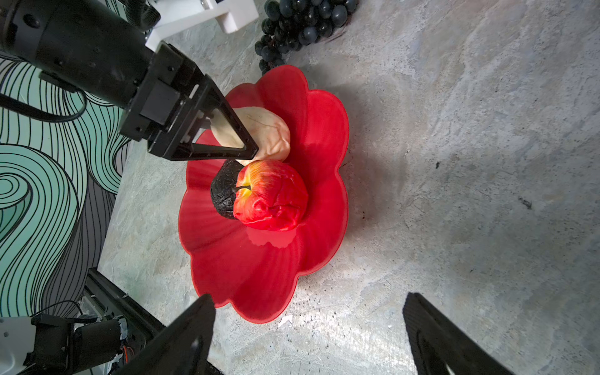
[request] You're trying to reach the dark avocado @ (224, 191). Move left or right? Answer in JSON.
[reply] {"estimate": "left"}
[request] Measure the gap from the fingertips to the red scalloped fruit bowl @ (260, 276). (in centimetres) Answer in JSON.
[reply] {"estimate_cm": 14}
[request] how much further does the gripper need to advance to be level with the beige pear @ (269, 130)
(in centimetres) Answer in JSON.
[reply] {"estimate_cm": 16}
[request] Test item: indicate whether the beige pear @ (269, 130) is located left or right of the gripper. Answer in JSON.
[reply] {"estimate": "left"}
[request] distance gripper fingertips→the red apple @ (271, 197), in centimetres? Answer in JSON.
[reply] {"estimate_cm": 11}
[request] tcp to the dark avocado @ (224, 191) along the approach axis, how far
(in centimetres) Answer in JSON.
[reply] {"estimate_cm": 16}
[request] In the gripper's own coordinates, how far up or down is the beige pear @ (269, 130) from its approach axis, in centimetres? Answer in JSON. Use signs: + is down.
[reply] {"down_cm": -4}
